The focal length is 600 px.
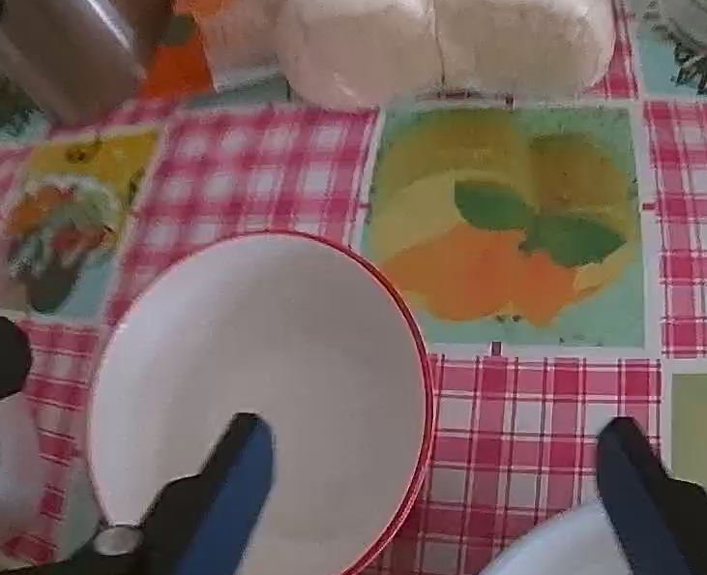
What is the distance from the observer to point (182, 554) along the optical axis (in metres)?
0.08

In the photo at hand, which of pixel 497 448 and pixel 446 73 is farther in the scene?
pixel 446 73

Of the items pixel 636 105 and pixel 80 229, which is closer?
pixel 636 105

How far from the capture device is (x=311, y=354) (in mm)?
212

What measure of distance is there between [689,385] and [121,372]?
0.641ft

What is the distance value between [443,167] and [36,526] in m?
0.25

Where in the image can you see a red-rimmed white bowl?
[263, 406]

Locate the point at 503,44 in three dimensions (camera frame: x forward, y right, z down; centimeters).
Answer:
(21.9, 5.9, -9.8)

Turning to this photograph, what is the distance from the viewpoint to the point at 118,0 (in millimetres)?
300

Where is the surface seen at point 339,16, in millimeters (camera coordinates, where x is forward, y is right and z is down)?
(222, -8, -108)

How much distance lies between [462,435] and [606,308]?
0.07 metres

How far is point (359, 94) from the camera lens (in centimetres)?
26.1

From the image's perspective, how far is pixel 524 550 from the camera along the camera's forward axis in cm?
13.4

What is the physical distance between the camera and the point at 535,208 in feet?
0.75

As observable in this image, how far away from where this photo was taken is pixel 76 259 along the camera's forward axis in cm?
29.6

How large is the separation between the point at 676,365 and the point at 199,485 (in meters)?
0.17

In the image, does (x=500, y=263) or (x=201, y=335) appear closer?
(x=201, y=335)

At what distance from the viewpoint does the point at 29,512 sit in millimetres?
232
